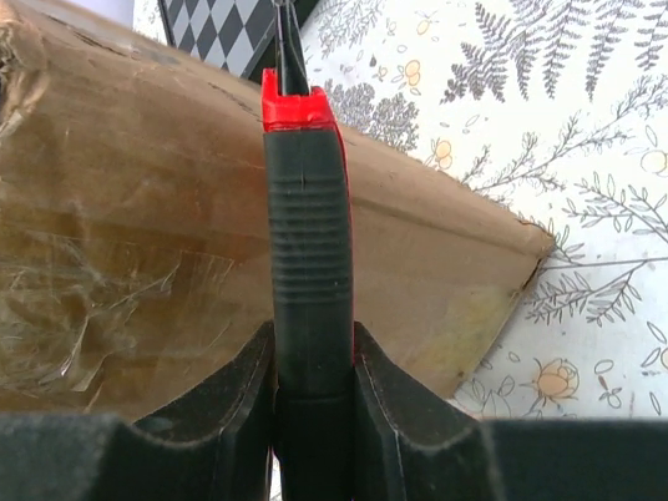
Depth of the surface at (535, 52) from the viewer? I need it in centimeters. 24.1 cm
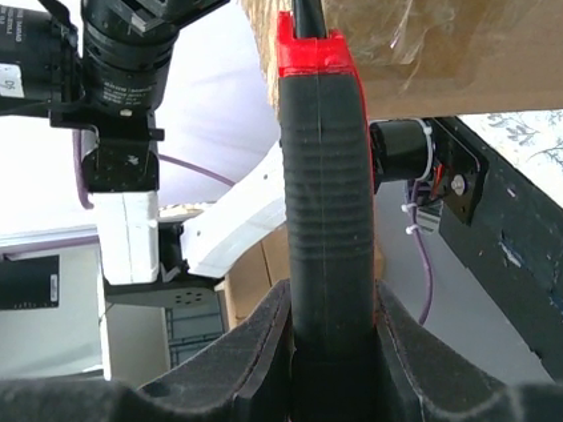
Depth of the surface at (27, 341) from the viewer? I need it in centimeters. 301.8 cm
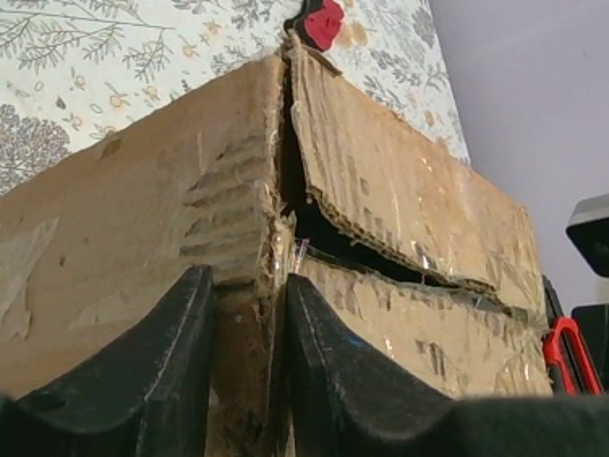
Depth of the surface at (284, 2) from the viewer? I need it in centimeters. 58.2 cm
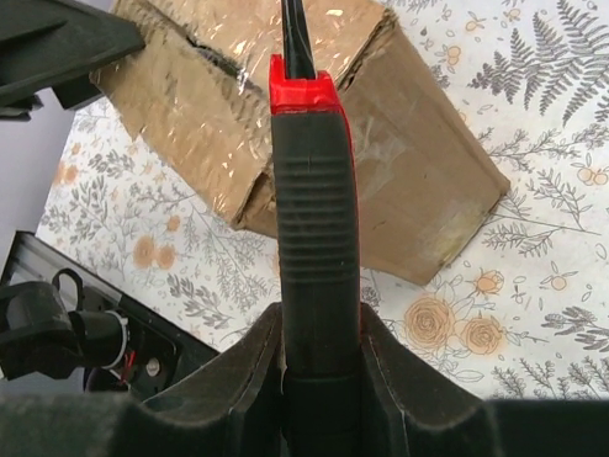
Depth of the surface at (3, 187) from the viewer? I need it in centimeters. 72.4 cm
